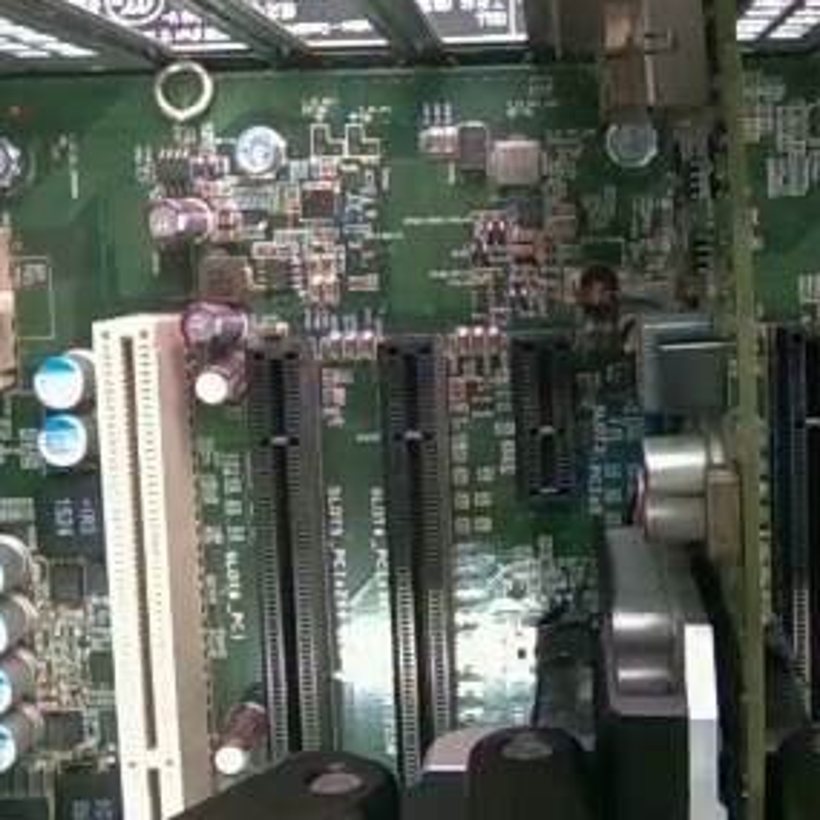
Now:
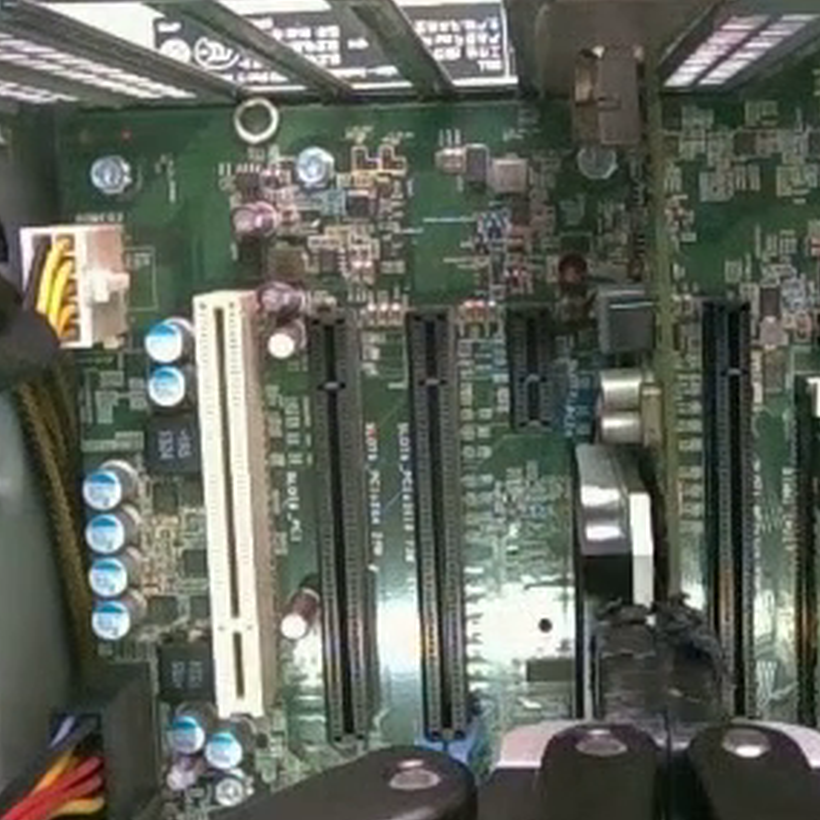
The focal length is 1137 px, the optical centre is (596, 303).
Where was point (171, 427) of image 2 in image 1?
[71, 493]
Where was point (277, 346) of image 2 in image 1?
[206, 388]
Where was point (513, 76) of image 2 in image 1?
[521, 31]
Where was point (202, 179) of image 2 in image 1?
[114, 168]
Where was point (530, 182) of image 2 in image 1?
[544, 171]
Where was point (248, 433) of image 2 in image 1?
[169, 501]
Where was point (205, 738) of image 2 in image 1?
out of view
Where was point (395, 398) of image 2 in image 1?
[366, 454]
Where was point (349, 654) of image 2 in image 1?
hidden
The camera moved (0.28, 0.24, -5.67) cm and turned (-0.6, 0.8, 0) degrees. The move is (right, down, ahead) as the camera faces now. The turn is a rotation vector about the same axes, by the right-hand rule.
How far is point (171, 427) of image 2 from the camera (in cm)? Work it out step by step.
In image 1: (71, 493)
Lens distortion: small
Without the rotation = (71, 493) rotated by (0.6, -0.8, 0) degrees = (53, 482)
Parallax in x = 53 - 171 = -118 px
Pixels from centre = 53 - 596 = -543 px
Depth = (focal length × move right - pixels from centre × move ahead) / parallax = (1137 × 0.28 - (-543) × (-5.67)) / (-118) = (318.36 - 3078.81) / (-118) = -2760.45 / (-118) = 23.4 cm
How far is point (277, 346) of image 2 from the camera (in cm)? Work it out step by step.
In image 1: (206, 388)
Lens distortion: small
Without the rotation = (206, 388) rotated by (0.6, -0.8, 0) degrees = (188, 376)
Parallax in x = 188 - 277 = -89 px
Pixels from centre = 188 - 596 = -408 px
Depth = (focal length × move right - pixels from centre × move ahead) / parallax = (1137 × 0.28 - (-408) × (-5.67)) / (-89) = (318.36 - 2313.36) / (-89) = -1995 / (-89) = 22.4 cm
